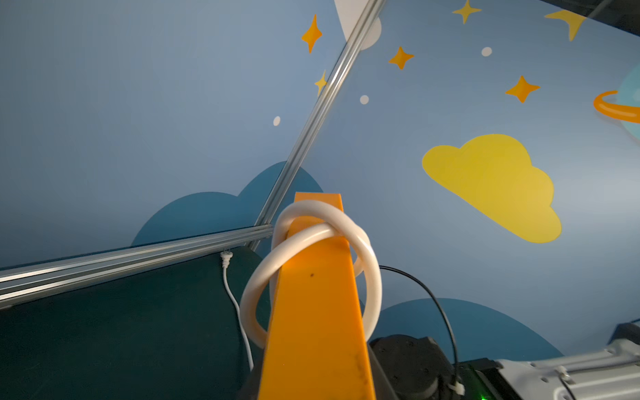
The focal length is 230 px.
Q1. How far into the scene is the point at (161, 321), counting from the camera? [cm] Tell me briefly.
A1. Seen from the camera, the point at (161, 321) lies at a depth of 39.9 centimeters.

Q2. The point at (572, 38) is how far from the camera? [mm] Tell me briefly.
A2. The point at (572, 38) is at a depth of 549 millimeters.

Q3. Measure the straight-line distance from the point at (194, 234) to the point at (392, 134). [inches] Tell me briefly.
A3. Between the point at (194, 234) and the point at (392, 134), the distance is 22.7 inches.

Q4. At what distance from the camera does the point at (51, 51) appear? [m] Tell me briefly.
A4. Measured from the camera, the point at (51, 51) is 0.234 meters away.

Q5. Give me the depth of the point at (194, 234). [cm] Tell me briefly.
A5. The camera is separated from the point at (194, 234) by 56.3 centimeters.

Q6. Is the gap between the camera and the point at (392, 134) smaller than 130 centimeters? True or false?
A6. True

